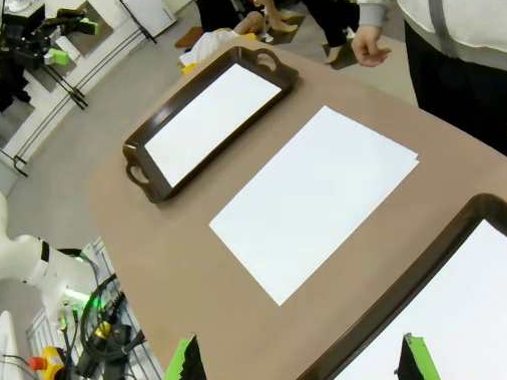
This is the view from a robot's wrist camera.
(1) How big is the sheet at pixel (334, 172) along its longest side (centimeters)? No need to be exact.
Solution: 30 cm
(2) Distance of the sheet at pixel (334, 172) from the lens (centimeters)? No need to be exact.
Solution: 56 cm
